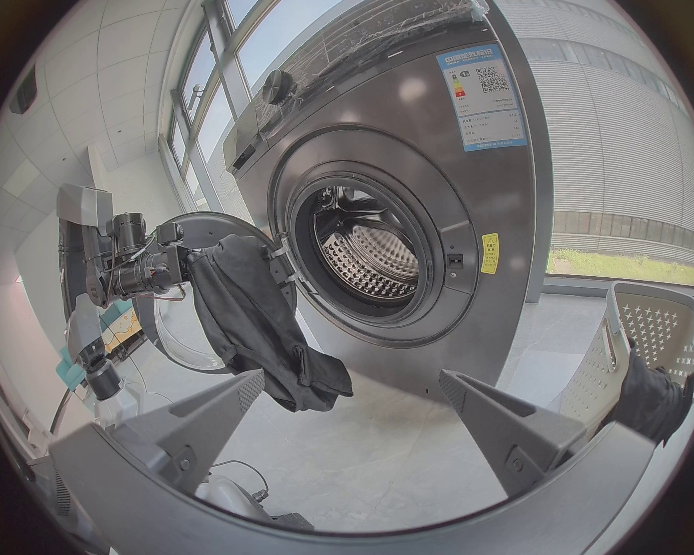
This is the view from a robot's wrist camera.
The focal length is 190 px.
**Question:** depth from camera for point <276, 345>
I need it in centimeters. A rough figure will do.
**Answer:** 27 centimeters.

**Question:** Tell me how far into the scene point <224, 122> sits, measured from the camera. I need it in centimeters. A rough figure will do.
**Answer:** 127 centimeters.

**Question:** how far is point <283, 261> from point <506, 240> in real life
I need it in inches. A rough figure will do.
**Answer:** 18 inches.

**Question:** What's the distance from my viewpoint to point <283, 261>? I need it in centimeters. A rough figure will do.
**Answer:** 46 centimeters.

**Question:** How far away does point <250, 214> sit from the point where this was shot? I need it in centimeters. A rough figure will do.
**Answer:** 47 centimeters.

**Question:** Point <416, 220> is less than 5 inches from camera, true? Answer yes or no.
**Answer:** No.

